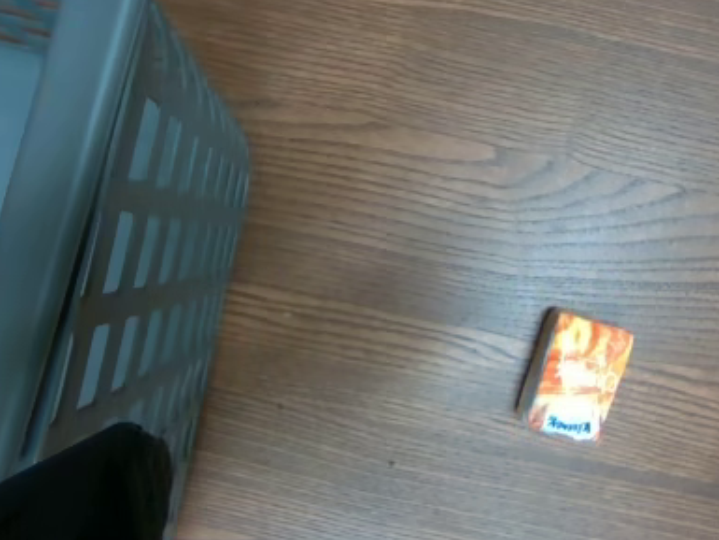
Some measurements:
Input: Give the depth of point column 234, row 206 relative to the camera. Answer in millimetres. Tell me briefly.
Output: That's 364 millimetres.
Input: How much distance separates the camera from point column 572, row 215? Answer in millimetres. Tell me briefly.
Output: Maybe 391 millimetres.
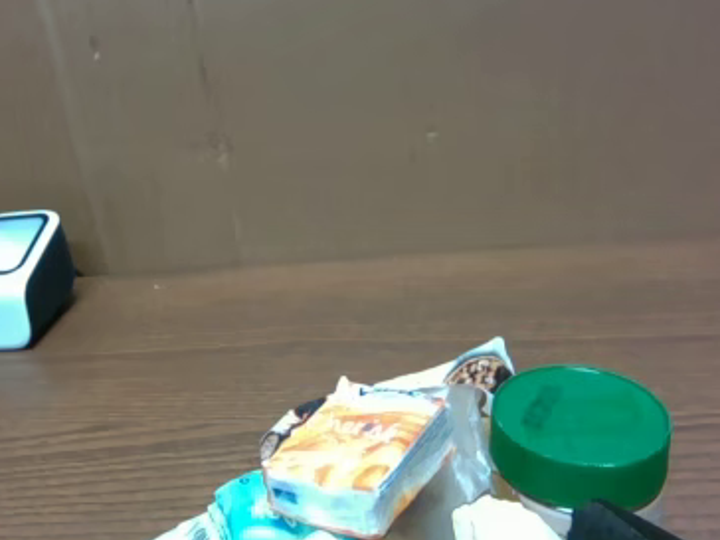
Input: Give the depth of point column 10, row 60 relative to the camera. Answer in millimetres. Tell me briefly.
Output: That's 568 millimetres.
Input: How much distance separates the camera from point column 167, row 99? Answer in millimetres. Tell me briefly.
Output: Maybe 579 millimetres.
